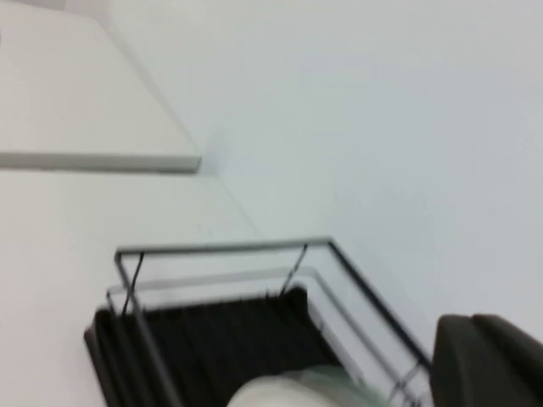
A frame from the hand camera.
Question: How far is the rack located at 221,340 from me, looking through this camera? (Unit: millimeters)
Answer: 602

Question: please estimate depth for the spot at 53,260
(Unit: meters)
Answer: 0.596

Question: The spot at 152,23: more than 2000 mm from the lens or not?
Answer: no

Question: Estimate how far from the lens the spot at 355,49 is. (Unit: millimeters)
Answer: 624

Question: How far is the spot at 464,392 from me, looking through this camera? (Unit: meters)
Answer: 0.090

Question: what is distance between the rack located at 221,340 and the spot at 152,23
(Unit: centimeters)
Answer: 68.2

